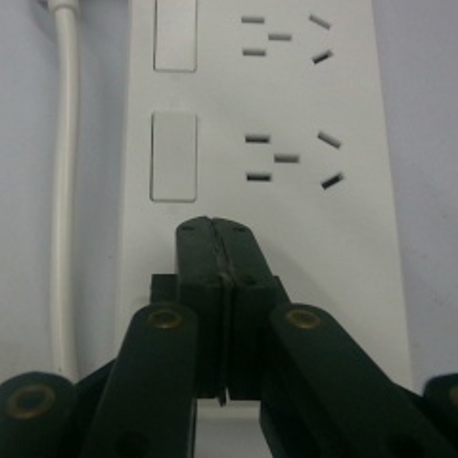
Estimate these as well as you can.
The estimated width of the switch at pixel [173, 125] is 1.4 cm.
Looking through the camera, the power strip is about 13.2 cm away.
